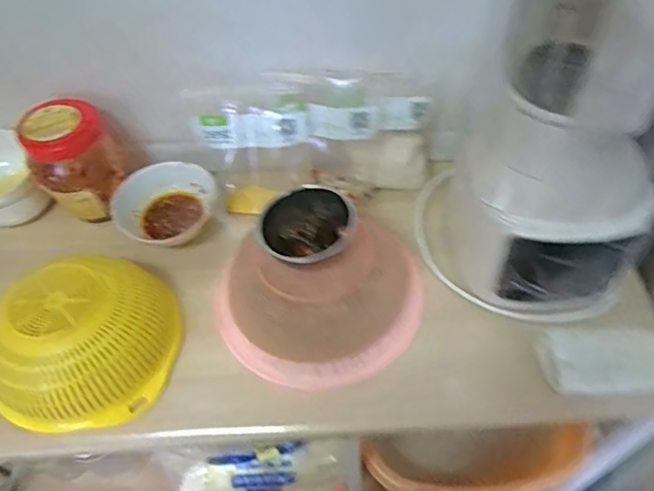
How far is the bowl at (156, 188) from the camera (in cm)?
74.2
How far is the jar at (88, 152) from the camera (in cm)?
71.5
